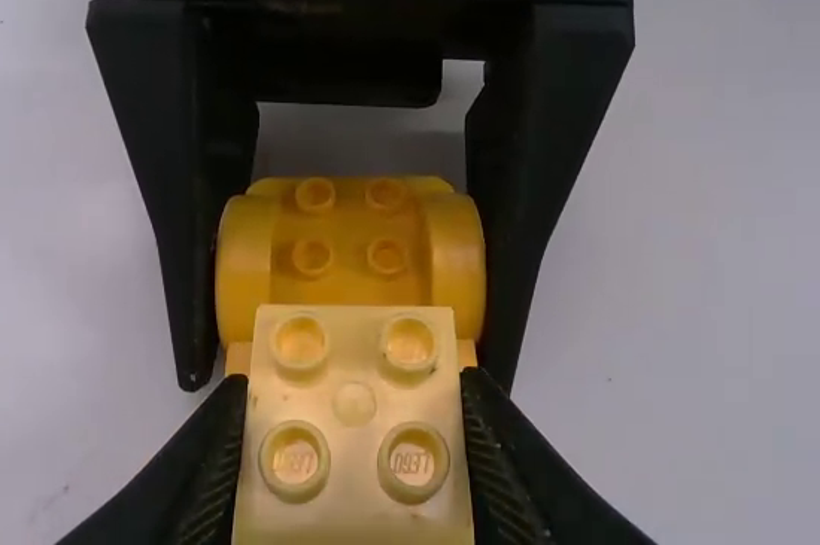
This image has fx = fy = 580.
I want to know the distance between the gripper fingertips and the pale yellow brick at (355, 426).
roughly 7mm
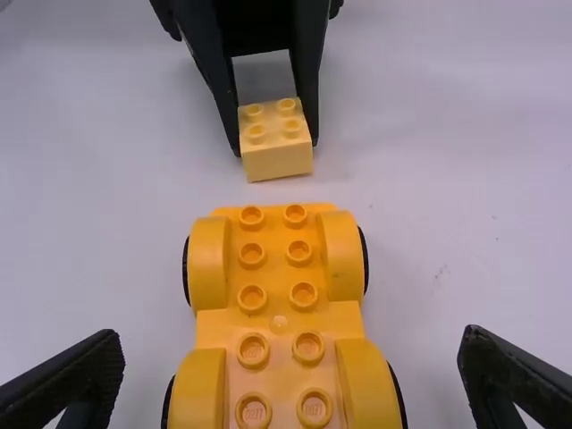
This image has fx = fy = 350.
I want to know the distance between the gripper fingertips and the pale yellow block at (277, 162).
roughly 91mm
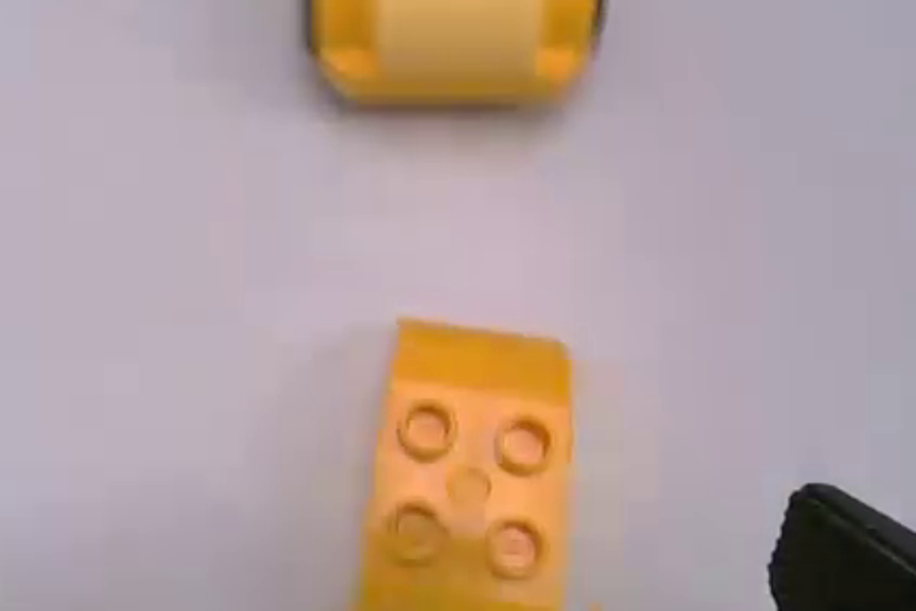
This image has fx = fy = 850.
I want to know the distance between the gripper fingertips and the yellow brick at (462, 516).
roughly 40mm
